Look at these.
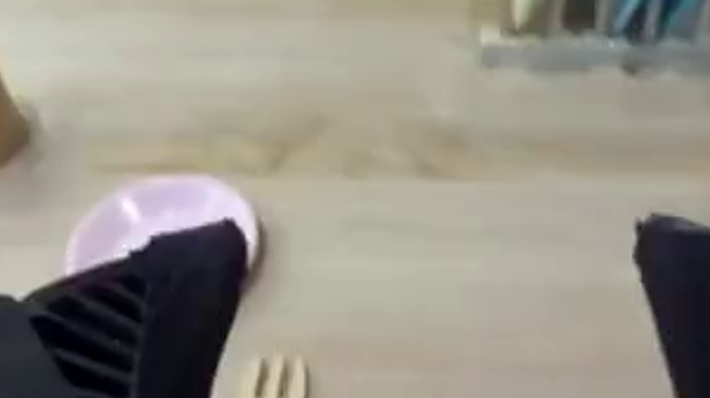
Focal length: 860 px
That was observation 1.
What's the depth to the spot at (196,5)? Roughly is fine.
515 millimetres

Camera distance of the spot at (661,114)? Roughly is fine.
421 millimetres

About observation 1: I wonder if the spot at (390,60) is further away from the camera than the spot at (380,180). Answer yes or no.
yes

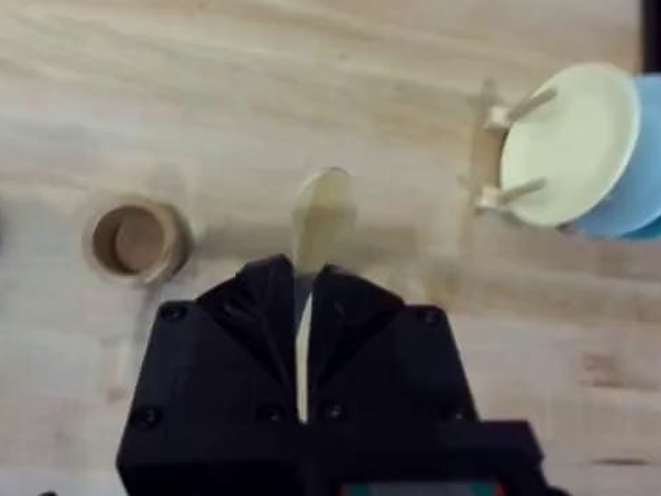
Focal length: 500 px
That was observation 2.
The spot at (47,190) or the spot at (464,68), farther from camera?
the spot at (464,68)

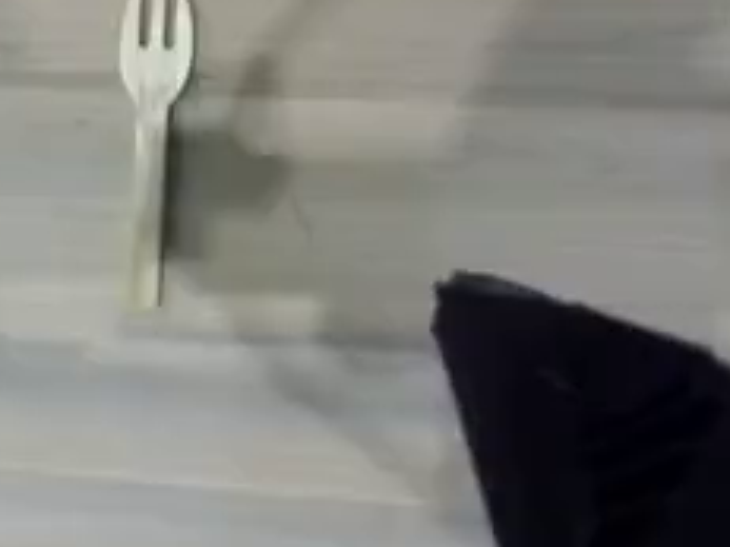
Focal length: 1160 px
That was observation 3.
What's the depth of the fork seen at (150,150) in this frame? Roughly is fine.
398 millimetres

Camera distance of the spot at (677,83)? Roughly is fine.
396 millimetres

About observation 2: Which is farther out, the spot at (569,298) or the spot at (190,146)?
the spot at (569,298)

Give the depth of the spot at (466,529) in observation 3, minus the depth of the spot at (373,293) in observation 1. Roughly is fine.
66 millimetres

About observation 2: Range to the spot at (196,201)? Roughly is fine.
375 millimetres

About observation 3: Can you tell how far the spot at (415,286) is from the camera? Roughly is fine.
409 millimetres

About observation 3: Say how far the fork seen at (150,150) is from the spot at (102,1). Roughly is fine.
54 millimetres

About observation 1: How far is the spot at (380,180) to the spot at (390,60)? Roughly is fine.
91 millimetres

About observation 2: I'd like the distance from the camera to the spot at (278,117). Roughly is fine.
394 millimetres

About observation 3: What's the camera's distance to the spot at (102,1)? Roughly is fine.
387 millimetres

